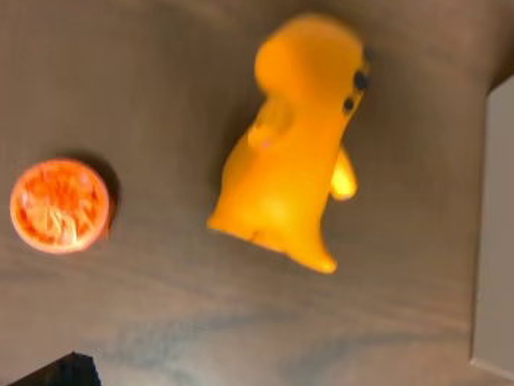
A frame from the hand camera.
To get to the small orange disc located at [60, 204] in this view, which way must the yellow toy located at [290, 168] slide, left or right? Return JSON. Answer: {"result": "left"}
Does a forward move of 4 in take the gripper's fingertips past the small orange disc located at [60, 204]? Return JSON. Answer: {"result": false}
